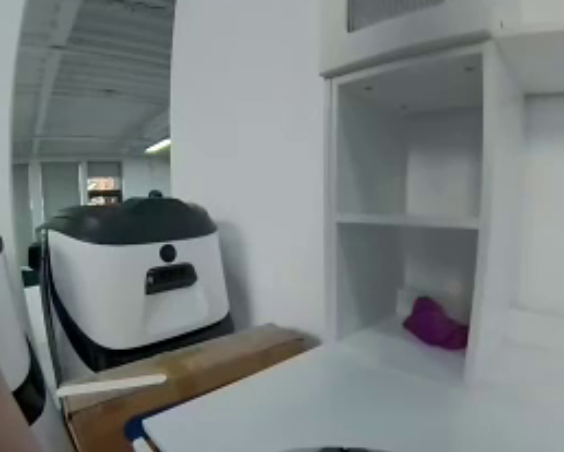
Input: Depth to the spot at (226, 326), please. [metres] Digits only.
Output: 1.126
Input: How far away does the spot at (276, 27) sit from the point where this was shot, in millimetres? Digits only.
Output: 1049
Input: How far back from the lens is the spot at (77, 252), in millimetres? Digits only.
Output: 864
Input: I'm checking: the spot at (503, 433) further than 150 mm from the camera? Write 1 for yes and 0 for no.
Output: 1
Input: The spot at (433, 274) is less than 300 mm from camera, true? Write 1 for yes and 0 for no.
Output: 0
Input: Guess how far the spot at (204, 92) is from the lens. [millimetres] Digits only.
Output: 1451
